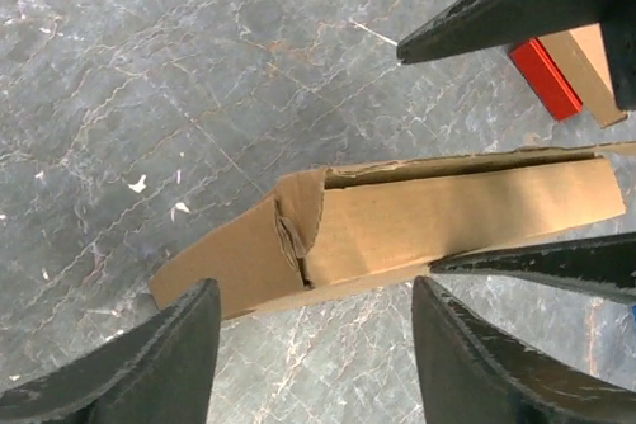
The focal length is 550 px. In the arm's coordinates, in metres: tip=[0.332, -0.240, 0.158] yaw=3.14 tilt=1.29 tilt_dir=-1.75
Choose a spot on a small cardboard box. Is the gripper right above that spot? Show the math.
Small cardboard box: at (351, 226)
Going straight down, the gripper lands at: (253, 314)
Offset right in the image: about 0.021 m
Offset up in the image: about 0.025 m
Image right, in the arm's axes = (cos(yaw), sin(yaw)) = (cos(3.14), sin(3.14)) = (-1.000, 0.002)
Image up, in the arm's axes = (-sin(yaw), cos(yaw)) = (-0.002, -1.000)
Move = offset right * image right + offset up * image up = 0.021 * (-1.000, 0.002) + 0.025 * (-0.002, -1.000) = (-0.021, -0.025) m
Goal = tip + move = (0.332, -0.240) + (-0.021, -0.025) = (0.311, -0.265) m
Length of the move = sqrt((-0.021)^2 + (-0.025)^2) = 0.033 m
Lined up (within 0.02 m)? 0.033 >= 0.02, so no
